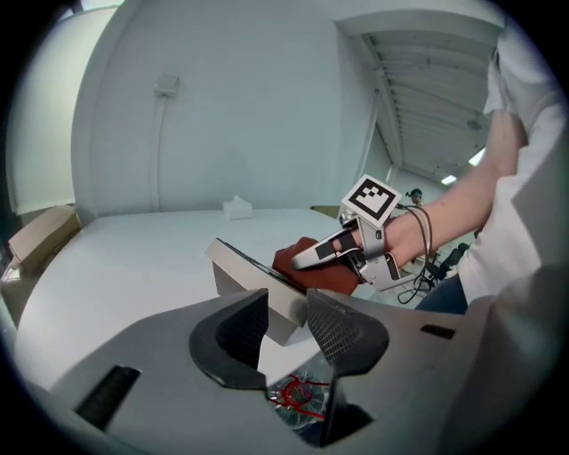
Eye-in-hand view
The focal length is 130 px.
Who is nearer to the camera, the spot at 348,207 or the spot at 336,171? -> spot at 348,207
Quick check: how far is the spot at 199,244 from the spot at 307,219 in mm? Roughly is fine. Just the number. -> 504
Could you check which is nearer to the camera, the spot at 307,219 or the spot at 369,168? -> spot at 307,219
